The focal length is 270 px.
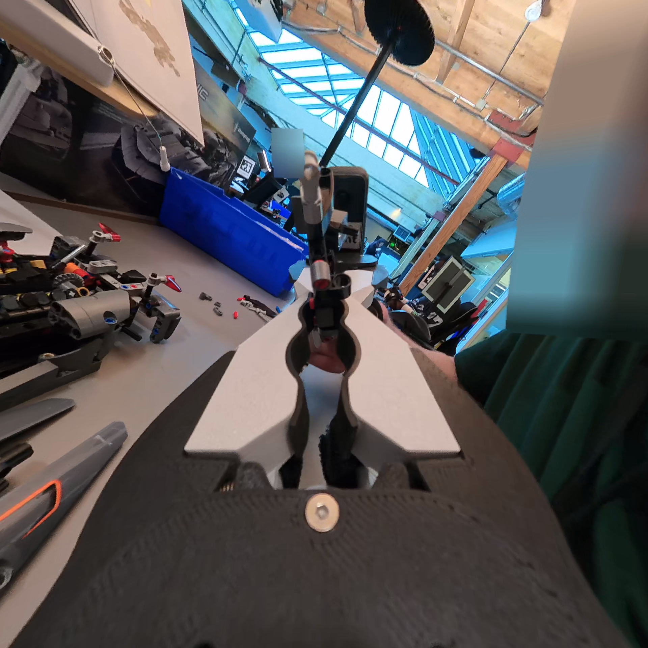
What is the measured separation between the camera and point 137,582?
41 mm

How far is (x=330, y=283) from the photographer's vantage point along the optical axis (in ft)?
0.375

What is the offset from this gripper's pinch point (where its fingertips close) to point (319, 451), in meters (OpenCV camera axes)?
(-0.004, 0.129, 0.090)

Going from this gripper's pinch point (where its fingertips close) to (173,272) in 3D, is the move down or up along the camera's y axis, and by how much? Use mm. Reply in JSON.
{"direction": "up", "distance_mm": 57}

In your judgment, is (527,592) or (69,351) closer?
(527,592)

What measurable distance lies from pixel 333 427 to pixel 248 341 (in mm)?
191

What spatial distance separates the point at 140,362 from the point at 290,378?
188 millimetres

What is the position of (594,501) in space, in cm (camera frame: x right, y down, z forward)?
(20.3, 13.3, 20.4)

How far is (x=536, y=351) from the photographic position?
0.319m

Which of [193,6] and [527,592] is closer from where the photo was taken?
[527,592]

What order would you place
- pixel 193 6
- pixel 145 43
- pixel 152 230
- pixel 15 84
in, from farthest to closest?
pixel 193 6 > pixel 152 230 > pixel 145 43 > pixel 15 84

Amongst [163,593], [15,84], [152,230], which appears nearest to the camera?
[163,593]

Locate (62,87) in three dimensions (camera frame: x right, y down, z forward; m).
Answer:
(-0.304, -0.276, 0.317)

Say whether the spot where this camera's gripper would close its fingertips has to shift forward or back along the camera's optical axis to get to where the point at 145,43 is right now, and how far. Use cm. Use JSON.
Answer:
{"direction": "forward", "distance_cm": 12.2}

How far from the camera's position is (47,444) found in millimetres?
136

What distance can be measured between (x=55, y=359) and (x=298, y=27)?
535.2cm

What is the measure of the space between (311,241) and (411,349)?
59 mm

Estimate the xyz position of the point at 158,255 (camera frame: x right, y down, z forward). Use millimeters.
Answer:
(-240, -99, 394)

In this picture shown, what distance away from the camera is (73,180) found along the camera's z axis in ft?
1.198

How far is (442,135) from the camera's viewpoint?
15.206 feet

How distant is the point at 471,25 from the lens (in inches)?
114.17

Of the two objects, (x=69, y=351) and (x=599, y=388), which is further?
(x=599, y=388)

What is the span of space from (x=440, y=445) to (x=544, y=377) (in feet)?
1.018

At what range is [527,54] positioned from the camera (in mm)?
2820

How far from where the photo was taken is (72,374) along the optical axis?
16.7 centimetres

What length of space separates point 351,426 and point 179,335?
0.819 ft

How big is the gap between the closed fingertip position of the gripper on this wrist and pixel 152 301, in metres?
0.169
